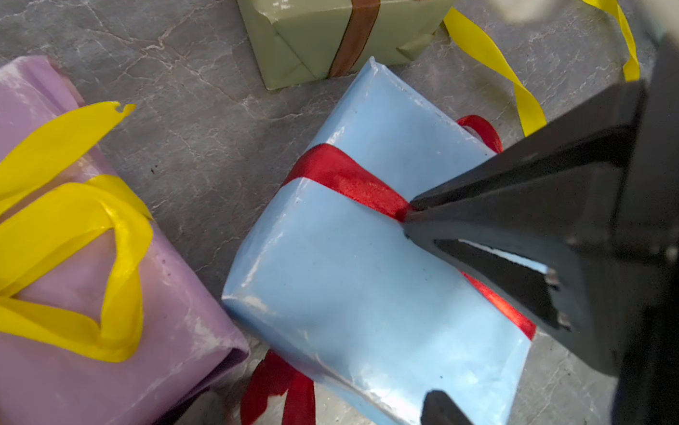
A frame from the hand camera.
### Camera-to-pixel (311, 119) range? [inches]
Pixel (311, 119) sits about 9.3 inches away.

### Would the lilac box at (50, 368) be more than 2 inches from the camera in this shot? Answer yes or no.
yes

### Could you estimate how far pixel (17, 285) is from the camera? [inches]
Pixel (17, 285) sits about 3.7 inches away.

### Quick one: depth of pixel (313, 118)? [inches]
That's 9.3 inches.

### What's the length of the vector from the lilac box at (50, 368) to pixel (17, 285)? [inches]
Roughly 1.1 inches.

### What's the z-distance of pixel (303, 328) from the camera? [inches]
Looks like 4.7 inches.

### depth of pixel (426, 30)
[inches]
Roughly 9.3 inches from the viewpoint.

